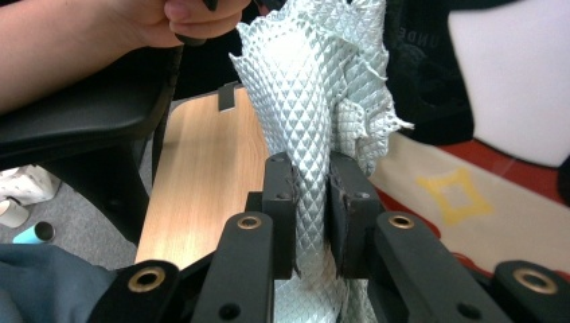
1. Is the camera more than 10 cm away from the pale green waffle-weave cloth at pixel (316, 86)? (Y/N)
N.
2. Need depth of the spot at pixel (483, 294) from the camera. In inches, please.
1.9 in.
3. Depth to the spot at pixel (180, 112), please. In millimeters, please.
370 mm.
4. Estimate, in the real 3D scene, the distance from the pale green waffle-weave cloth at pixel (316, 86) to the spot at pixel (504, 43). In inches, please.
1.8 in.
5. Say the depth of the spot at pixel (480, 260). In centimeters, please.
9.1 cm.
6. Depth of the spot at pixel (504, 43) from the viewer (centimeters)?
6.3 cm.
